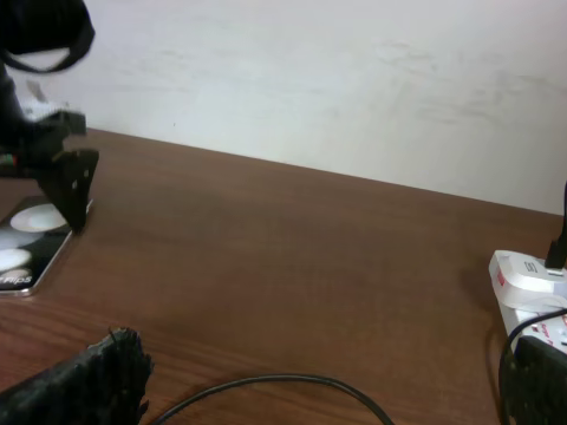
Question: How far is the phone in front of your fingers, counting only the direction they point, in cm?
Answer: 20.7 cm

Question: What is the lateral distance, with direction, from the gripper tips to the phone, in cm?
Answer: left 29.0 cm

